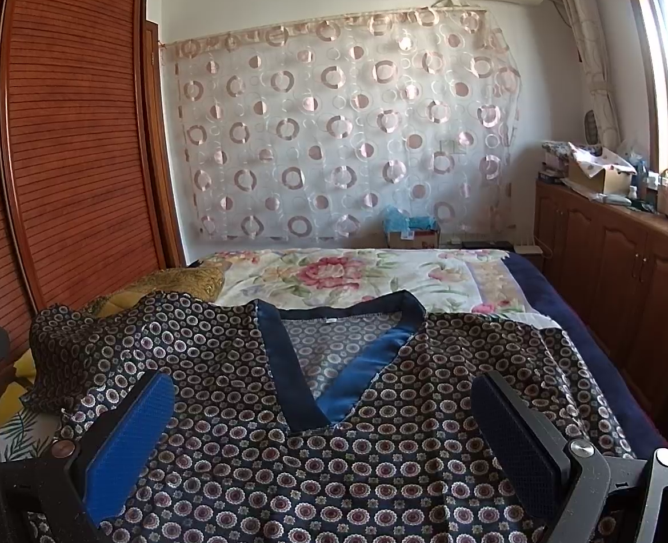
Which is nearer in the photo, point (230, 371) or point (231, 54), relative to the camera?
point (230, 371)

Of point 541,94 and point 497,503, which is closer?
point 497,503

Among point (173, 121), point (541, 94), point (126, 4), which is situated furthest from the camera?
point (173, 121)

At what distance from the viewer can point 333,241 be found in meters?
2.26

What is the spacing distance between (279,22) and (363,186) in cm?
120.6

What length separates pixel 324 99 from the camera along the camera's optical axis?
6.441ft

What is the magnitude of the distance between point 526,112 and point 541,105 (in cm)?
13.0

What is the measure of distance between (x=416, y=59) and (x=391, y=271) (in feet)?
4.47

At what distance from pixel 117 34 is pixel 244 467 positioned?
149.8cm

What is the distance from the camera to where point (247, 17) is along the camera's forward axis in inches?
71.63

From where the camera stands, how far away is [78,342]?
331 millimetres

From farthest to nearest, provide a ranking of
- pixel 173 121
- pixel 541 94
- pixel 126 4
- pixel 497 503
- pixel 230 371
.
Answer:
1. pixel 173 121
2. pixel 541 94
3. pixel 126 4
4. pixel 230 371
5. pixel 497 503

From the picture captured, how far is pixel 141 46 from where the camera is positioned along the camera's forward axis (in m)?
1.11

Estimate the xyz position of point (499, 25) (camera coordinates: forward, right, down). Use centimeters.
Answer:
(162.8, 103.5, -151.8)

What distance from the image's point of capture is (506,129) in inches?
72.76

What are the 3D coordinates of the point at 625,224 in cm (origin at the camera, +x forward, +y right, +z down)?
(110.0, 121.7, -19.9)

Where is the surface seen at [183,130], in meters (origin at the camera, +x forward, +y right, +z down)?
(2.132, -1.021, -0.967)

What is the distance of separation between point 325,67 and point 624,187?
1.79 meters

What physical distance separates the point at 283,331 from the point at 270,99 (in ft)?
6.38

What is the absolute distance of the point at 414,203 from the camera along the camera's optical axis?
210.9cm

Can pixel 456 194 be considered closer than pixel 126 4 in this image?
No

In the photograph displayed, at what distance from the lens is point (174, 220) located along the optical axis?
2.26 m

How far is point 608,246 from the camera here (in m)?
1.24
